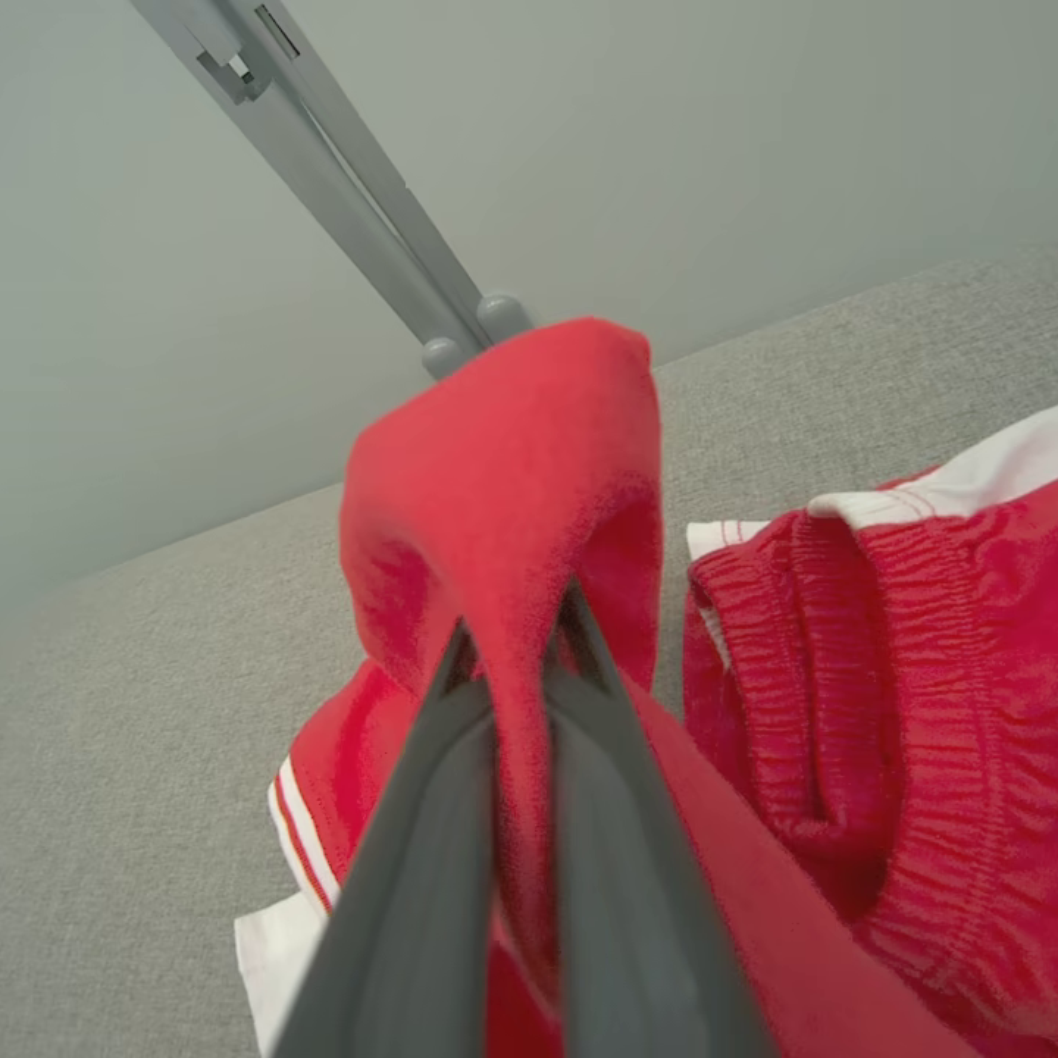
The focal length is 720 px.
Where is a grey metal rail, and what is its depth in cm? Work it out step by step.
Pixel: (324, 163)
Edge pixels: (294, 193), (371, 131)
Span in pixels = √((371 - 294)² + (193 - 131)²) = 99 px
Physical span ≈ 7.2 cm
Distance = focal length · physical span / span in pixels = 720 · 7.2 / 99 = 52.4 cm
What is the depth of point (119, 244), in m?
0.545
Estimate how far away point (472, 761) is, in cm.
7.4
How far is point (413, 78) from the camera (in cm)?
46.2
